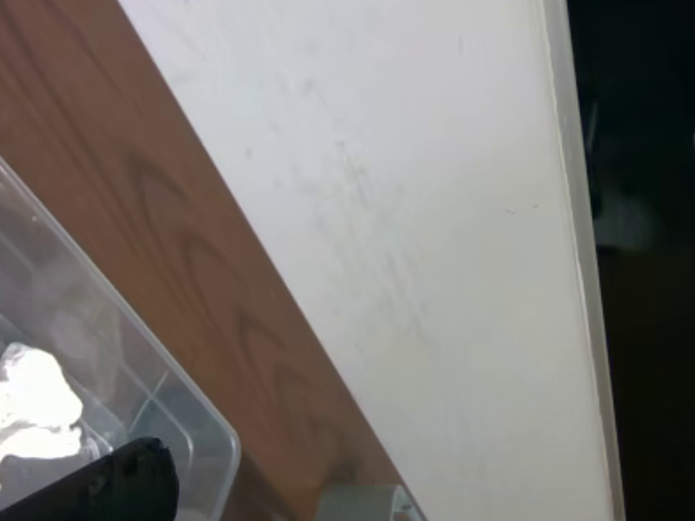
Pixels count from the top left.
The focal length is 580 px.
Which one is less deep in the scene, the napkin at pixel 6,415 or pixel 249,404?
Going with the napkin at pixel 6,415.
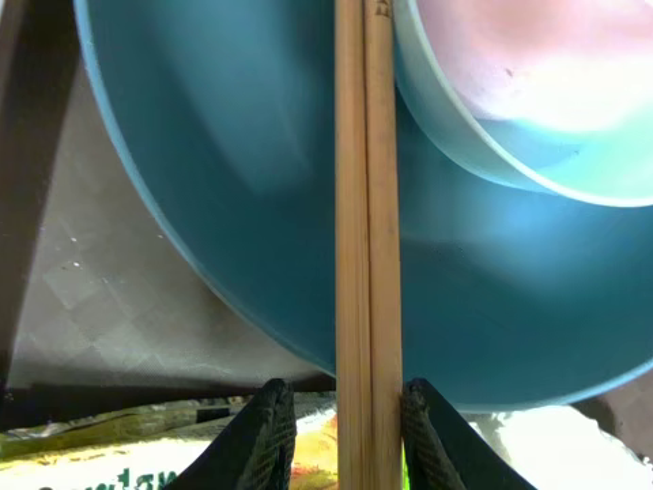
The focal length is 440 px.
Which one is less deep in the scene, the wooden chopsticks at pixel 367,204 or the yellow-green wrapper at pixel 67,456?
Going with the wooden chopsticks.
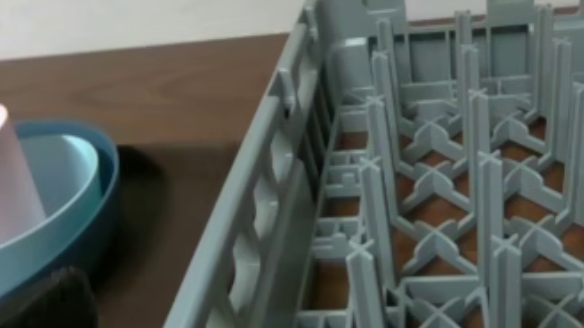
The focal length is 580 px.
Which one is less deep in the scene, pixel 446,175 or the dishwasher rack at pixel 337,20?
Going with pixel 446,175.
